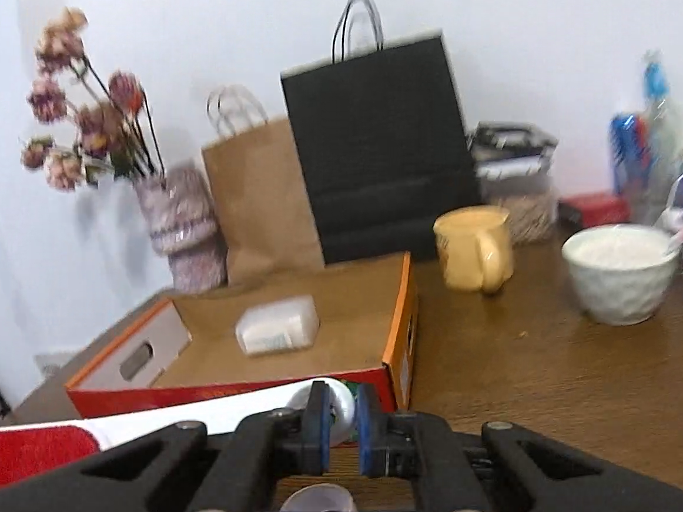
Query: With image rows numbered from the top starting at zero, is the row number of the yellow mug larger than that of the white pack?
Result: No.
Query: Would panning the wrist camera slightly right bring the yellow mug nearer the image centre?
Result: Yes.
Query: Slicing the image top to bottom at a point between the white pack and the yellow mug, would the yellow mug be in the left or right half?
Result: Right.
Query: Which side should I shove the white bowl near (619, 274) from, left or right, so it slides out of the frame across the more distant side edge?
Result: Right.
